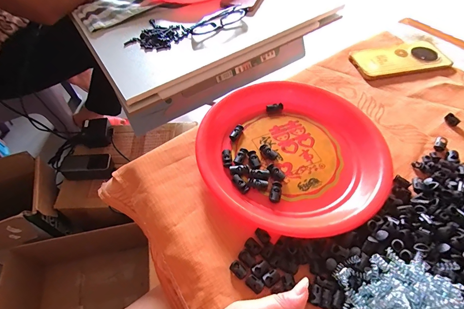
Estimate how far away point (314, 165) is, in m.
0.391
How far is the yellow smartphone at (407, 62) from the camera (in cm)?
50.9
